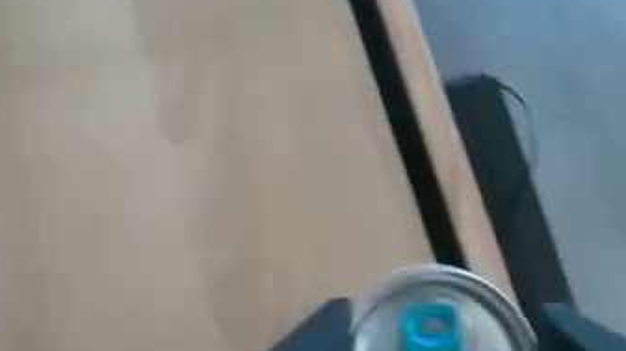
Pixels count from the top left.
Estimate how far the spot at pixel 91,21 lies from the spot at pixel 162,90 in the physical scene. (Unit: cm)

~4.9 cm

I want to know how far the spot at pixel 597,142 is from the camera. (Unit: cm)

~129.1 cm

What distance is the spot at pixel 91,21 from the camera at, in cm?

~31.7 cm

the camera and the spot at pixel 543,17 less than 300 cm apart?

yes

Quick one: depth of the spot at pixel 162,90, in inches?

~12.1 in

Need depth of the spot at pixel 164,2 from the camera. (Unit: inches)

~12.7 in

